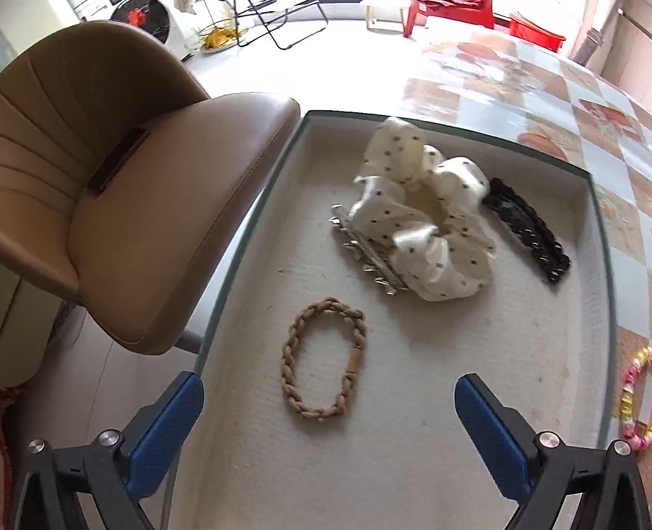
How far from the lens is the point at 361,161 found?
20.1 centimetres

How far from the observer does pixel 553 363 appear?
0.13m

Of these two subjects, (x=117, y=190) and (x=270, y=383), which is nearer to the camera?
(x=270, y=383)

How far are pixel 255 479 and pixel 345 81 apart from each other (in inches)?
56.01

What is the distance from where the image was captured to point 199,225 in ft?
1.21

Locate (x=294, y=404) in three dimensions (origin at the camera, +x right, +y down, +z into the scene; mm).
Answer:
(-16, 70, 139)

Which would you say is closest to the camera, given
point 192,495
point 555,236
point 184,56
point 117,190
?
point 192,495

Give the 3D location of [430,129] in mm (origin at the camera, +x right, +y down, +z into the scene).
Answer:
(69, -90, 177)

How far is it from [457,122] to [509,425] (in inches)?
9.30

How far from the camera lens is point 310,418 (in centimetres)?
13.6

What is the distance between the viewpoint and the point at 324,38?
142.7 centimetres

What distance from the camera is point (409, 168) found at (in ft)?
0.52

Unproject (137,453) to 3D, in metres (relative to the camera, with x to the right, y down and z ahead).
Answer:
(-0.051, 0.049, 0.057)

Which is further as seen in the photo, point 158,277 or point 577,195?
point 158,277

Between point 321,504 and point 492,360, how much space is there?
120 millimetres

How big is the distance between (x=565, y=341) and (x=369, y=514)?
0.492 ft

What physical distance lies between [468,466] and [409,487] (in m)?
0.03

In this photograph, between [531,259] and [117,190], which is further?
[117,190]

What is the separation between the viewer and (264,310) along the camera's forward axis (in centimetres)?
16.9

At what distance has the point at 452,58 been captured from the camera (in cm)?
26.5

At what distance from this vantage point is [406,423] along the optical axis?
13.2cm

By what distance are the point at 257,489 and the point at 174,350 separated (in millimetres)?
769

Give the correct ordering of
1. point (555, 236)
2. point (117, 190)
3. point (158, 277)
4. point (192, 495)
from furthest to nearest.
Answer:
point (117, 190) → point (158, 277) → point (555, 236) → point (192, 495)
